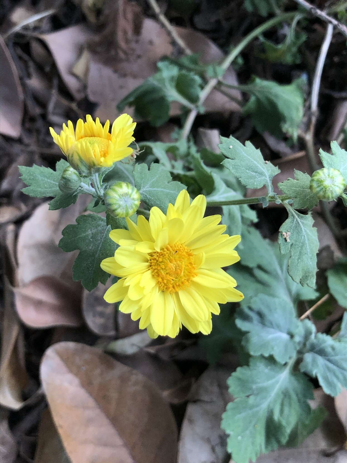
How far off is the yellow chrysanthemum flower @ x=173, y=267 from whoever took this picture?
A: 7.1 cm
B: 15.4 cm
B
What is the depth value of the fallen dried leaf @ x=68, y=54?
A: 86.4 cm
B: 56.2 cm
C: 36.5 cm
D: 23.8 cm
D
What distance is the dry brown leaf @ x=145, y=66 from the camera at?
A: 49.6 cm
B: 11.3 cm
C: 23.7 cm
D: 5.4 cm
C
